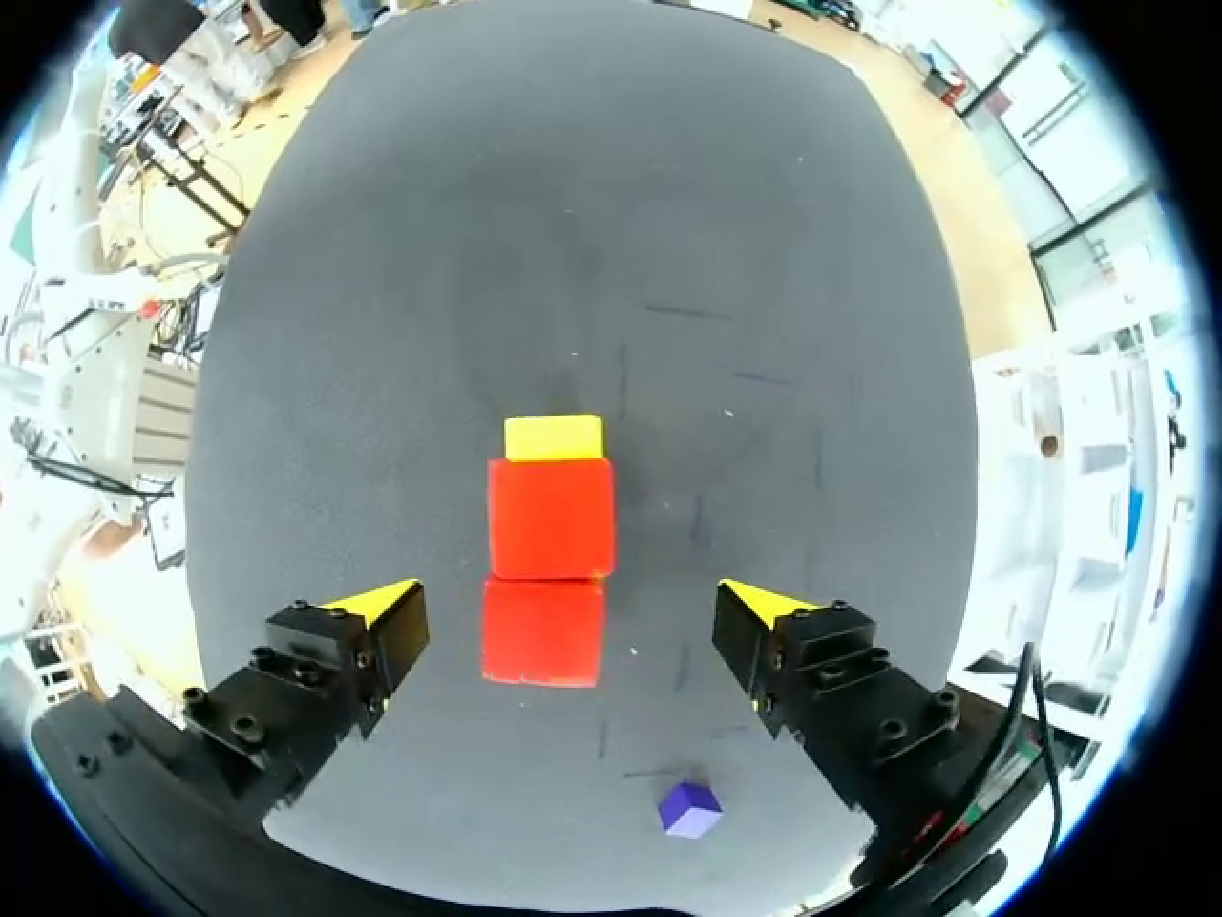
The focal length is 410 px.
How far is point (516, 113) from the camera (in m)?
0.238
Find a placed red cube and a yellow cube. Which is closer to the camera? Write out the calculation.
Placed red cube: at (548, 507), depth ~ 9.8 cm
Yellow cube: at (569, 438), depth ~ 12.9 cm
Depths: 9.8 < 12.9
Closer: placed red cube
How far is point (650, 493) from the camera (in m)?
0.218
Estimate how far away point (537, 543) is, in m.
0.097
